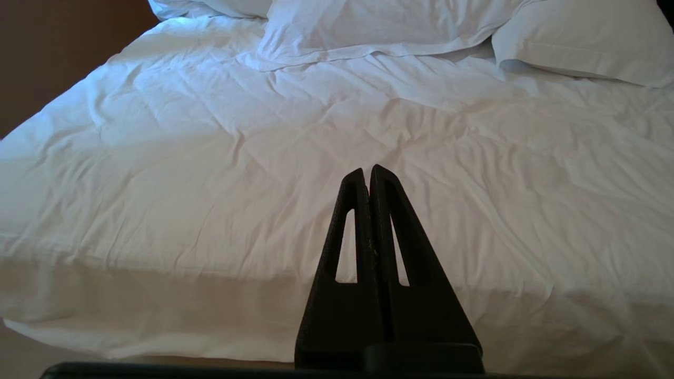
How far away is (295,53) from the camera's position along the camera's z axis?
94.9 cm

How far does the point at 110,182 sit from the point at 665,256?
867 millimetres

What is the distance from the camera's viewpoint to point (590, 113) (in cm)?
72.2

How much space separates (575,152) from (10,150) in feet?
3.57

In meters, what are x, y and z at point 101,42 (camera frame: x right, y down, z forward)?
(-1.290, -0.823, 1.842)

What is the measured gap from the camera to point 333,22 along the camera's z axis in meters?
0.93

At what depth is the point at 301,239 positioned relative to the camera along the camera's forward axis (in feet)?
1.67

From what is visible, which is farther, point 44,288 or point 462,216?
point 44,288

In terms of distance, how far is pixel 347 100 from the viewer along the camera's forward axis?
2.586 feet

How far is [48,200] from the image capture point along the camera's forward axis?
0.57 meters

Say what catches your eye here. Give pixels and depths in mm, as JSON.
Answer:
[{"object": "bed", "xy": [210, 158], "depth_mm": 638}]

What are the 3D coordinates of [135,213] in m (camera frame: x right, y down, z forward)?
(-0.329, 0.034, 0.552)

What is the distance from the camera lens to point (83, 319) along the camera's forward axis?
2.078 ft

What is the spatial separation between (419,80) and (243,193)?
536 millimetres

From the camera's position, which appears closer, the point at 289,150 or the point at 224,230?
the point at 224,230

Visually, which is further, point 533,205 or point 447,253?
point 533,205

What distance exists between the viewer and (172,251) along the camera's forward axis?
0.51 metres

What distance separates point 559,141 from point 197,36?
105.6 cm
